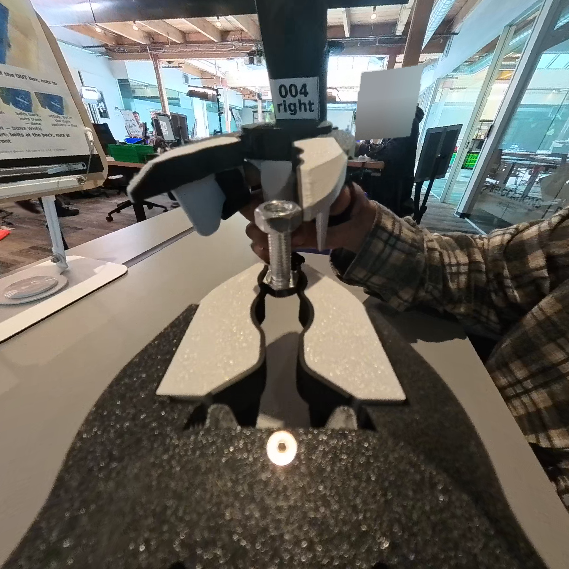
The spot at pixel (526, 514) lies at roughly 0.17 m from the camera.
The distance between the lens and the spot at pixel (521, 180) is 2.65 m.
The camera is separated from the spot at pixel (229, 11) by 3.35 m.
In camera coordinates, the spot at pixel (84, 18) has a depth of 3.81 m.
The distance from the spot at pixel (493, 77) to the spot at pixel (526, 514) is 5.48 m.
